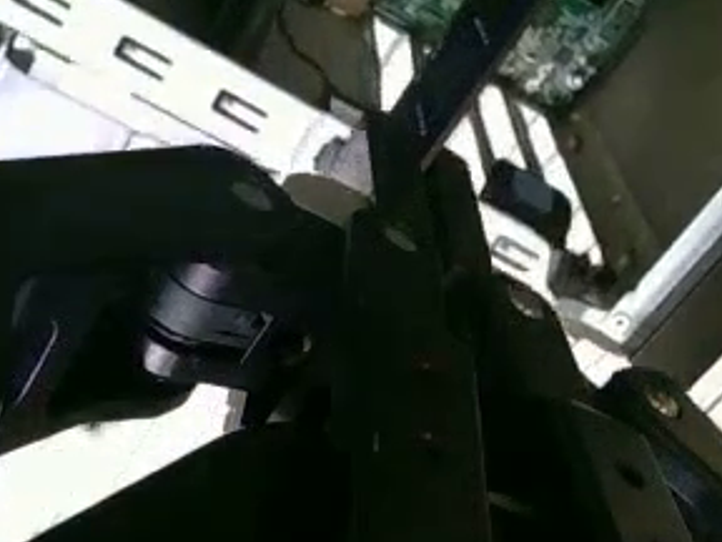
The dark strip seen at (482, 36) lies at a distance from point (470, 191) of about 2.4 cm.
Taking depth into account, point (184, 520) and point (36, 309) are 2.5 cm apart.
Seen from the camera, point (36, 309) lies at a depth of 8.8 cm.
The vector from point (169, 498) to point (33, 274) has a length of 2.3 cm.
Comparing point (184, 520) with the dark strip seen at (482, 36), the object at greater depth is the dark strip seen at (482, 36).
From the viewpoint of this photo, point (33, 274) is 8.5 cm away.
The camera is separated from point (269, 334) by 11.0 cm.
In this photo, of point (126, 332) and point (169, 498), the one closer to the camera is point (169, 498).
